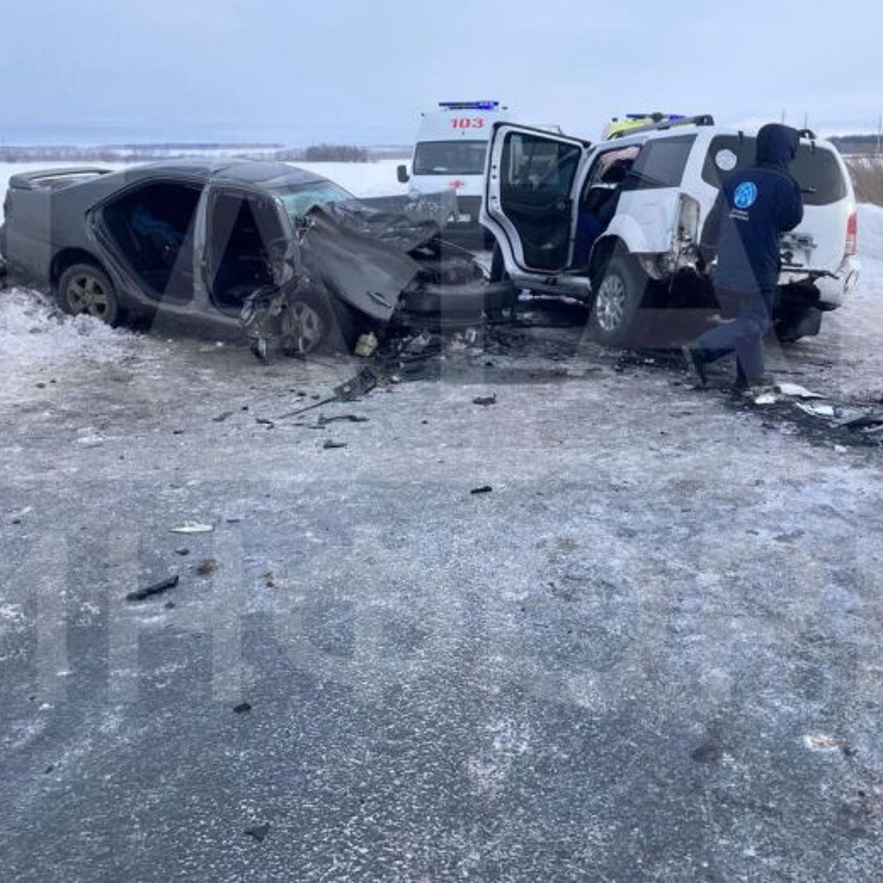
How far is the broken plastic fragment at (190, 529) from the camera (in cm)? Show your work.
Opposite edges: (171, 529), (213, 528)
Real span ≈ 21.2 cm
Span in the image = √((213 − 171)² + (529 − 528)²) = 42 px
Focal length ≈ 920 px
Depth = focal length × real span ÷ span in the image = 920 × 21.2 ÷ 42 = 464.4 cm
